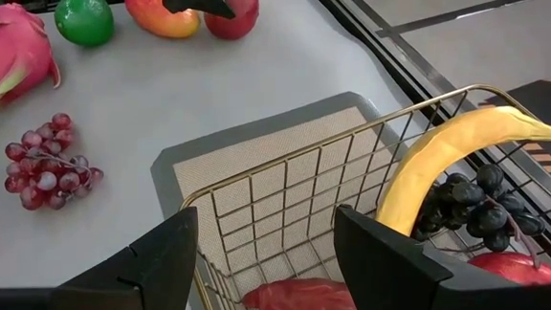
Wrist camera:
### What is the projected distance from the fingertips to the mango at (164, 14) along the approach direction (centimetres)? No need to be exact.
Approximately 38 cm.

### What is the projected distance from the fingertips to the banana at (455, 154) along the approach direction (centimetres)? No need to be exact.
Approximately 14 cm.

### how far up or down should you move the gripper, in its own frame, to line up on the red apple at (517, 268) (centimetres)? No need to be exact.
Move 9 cm down.

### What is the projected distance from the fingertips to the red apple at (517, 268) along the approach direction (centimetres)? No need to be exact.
Approximately 9 cm.

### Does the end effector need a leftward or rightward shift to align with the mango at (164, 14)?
Confirmed: left.

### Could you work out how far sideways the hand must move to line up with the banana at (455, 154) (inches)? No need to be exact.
Around 6 in to the right.

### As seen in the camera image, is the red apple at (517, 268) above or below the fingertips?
The red apple at (517, 268) appears below the fingertips in the camera image.

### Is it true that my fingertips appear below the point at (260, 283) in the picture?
No.

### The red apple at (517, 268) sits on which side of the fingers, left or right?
Right, I think.

